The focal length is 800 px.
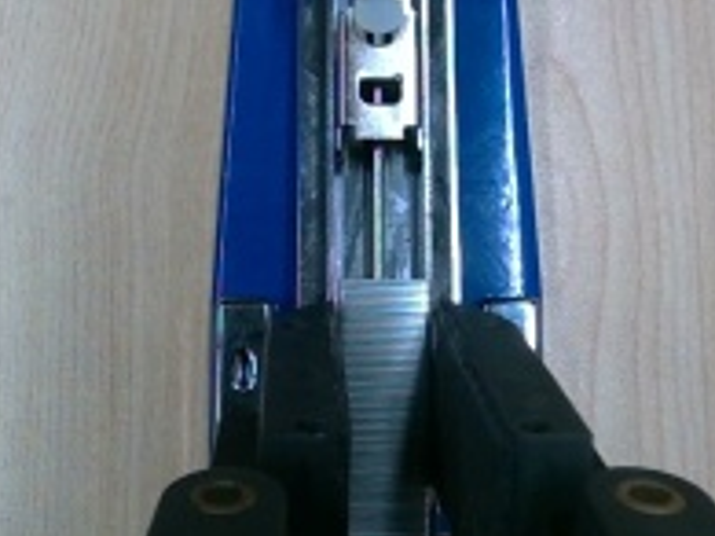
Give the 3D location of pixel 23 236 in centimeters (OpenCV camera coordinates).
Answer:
(-6.3, -0.6, 14.8)

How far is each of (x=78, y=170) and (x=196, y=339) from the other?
0.040 meters

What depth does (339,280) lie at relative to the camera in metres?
0.101

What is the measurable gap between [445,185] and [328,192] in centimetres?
1.9

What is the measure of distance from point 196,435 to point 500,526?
0.271 feet

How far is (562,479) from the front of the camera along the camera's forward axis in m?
0.072

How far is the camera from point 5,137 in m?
0.151

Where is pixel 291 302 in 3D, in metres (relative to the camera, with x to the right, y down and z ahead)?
(-0.011, 0.006, 0.131)

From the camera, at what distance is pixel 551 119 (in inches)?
5.96

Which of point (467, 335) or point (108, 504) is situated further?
point (108, 504)

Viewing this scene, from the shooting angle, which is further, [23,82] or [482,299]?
[23,82]

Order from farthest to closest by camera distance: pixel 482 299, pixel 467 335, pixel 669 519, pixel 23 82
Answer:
pixel 23 82 > pixel 482 299 > pixel 467 335 > pixel 669 519

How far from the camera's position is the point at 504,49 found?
140mm

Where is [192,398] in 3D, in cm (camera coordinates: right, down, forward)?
(-3.0, 2.4, 14.4)

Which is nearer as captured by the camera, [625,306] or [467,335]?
[467,335]

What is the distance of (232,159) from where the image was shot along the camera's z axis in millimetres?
139

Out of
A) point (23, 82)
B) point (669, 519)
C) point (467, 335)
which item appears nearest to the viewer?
point (669, 519)

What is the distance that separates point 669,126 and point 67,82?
0.113 metres

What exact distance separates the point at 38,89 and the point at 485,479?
0.392ft

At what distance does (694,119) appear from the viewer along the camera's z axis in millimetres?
151

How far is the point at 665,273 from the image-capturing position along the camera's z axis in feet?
0.483

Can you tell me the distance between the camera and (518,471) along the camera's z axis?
7.1cm

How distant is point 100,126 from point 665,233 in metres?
0.107
